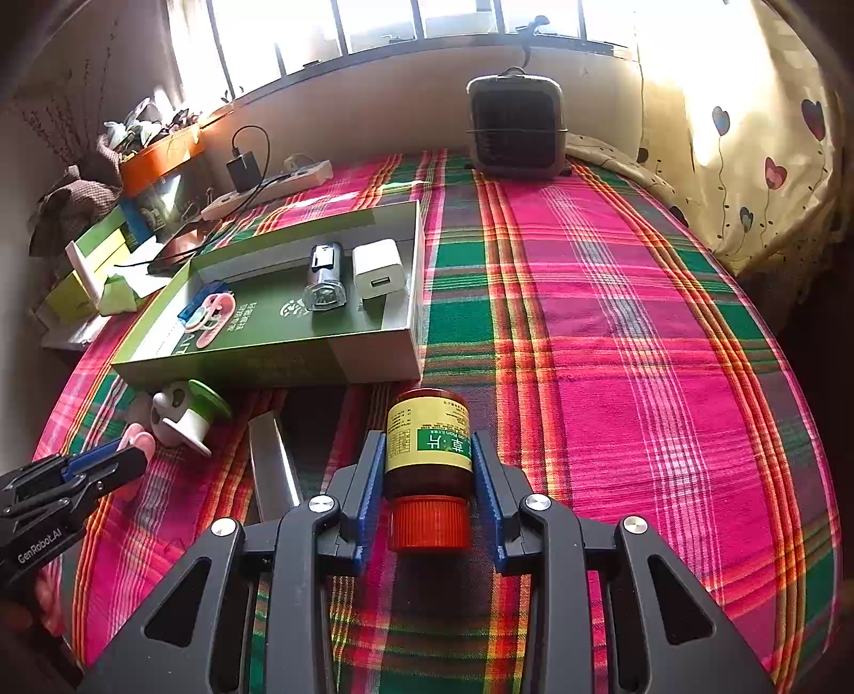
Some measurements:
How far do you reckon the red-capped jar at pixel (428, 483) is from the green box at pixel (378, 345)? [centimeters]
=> 7.0cm
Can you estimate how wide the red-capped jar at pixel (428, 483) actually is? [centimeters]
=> 2.8cm
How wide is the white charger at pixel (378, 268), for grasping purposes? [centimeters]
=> 3.1cm
